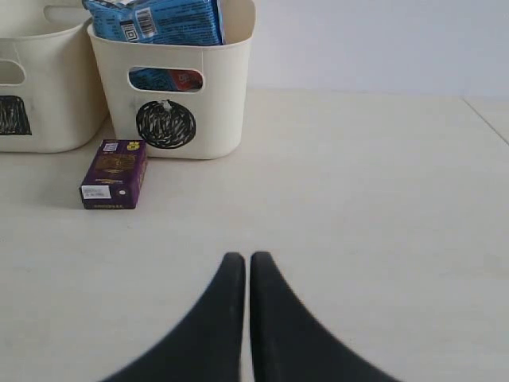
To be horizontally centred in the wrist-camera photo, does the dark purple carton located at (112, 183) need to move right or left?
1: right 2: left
1
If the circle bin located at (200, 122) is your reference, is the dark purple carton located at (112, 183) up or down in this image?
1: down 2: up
1
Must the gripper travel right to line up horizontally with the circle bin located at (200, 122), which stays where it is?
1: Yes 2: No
2
